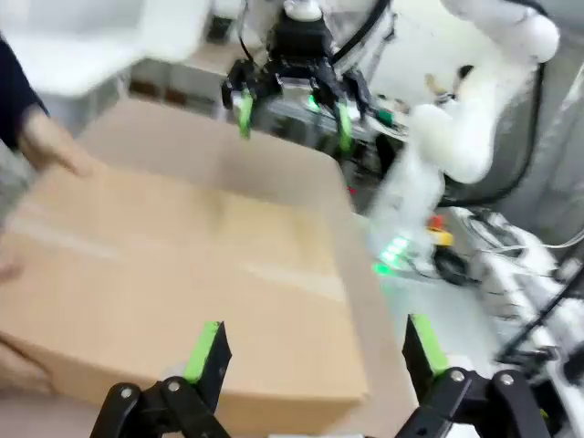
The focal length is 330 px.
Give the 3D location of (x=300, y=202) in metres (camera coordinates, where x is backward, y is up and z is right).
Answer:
(-0.637, 0.042, 0.017)

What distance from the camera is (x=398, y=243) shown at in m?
0.784

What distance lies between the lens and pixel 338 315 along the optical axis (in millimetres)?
303

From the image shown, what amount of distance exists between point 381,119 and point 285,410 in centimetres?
181.1

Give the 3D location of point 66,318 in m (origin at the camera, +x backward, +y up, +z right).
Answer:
(-0.201, -0.071, -0.170)

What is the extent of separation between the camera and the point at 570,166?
2149mm

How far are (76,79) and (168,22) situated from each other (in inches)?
44.76

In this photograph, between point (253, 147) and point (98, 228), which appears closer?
point (98, 228)

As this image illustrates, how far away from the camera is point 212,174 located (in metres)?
0.602

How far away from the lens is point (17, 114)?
281 millimetres

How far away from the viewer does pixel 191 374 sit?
10.5cm

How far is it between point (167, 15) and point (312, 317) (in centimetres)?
194.7

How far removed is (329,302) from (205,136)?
21.03 inches

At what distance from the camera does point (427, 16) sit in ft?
7.618

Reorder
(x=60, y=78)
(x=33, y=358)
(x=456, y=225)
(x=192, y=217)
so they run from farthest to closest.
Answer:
(x=456, y=225) > (x=60, y=78) > (x=192, y=217) > (x=33, y=358)

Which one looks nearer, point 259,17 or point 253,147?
point 259,17

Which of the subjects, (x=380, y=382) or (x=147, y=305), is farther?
(x=380, y=382)

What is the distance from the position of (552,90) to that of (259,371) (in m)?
3.342

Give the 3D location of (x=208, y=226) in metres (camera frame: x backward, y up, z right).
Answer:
(-0.340, -0.003, -0.087)

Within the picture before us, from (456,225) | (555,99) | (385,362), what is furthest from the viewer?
(555,99)

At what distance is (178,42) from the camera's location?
166.1cm

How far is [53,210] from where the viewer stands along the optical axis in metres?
0.268

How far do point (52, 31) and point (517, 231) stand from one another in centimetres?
247.3
